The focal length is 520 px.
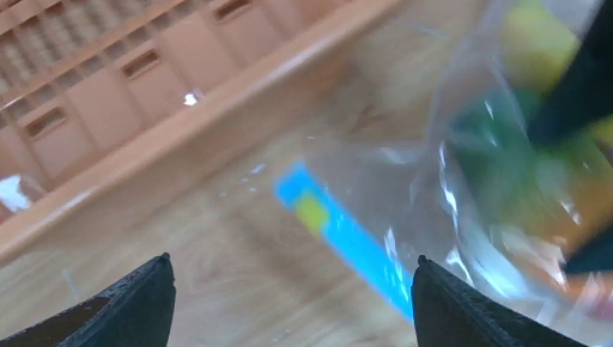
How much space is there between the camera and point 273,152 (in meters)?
0.32

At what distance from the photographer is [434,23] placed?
0.34 metres

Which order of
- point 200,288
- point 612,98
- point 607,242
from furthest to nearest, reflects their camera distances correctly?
point 200,288
point 612,98
point 607,242

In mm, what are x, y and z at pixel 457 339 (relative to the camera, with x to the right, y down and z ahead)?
(31, 34, 105)

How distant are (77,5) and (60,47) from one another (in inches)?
1.08

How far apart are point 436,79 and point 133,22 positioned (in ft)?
0.62

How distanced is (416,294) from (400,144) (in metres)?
0.20

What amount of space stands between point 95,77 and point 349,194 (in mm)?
166

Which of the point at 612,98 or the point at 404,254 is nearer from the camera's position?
the point at 612,98

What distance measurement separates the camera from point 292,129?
32.6 centimetres

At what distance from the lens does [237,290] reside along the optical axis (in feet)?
1.01

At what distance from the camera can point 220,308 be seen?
304 mm

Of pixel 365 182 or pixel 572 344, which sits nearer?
pixel 572 344

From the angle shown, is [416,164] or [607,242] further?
[416,164]

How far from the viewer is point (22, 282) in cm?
29.9

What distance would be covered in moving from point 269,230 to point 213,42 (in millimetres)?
117

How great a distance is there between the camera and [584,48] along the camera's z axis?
0.19 meters

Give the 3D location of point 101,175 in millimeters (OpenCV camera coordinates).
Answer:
(-58, 1, 146)

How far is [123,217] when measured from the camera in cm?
30.6

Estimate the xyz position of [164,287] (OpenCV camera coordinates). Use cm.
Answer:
(-3.7, 3.0, 13.4)

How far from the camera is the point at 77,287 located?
30.0 cm

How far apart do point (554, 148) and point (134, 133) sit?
22.1 centimetres

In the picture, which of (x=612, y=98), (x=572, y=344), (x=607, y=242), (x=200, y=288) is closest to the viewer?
(x=572, y=344)
